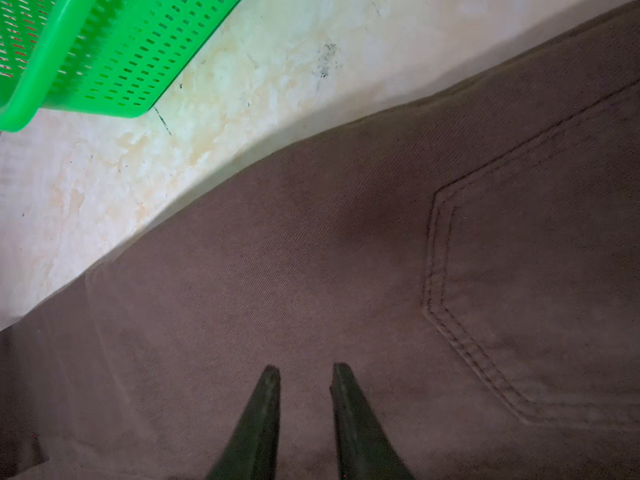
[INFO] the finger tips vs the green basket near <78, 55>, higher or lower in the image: lower
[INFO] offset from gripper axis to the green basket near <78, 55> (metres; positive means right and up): (-0.143, 0.108)
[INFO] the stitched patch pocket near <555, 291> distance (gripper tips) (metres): 0.110
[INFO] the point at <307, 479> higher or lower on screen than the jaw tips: lower
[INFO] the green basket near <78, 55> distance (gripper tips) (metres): 0.225
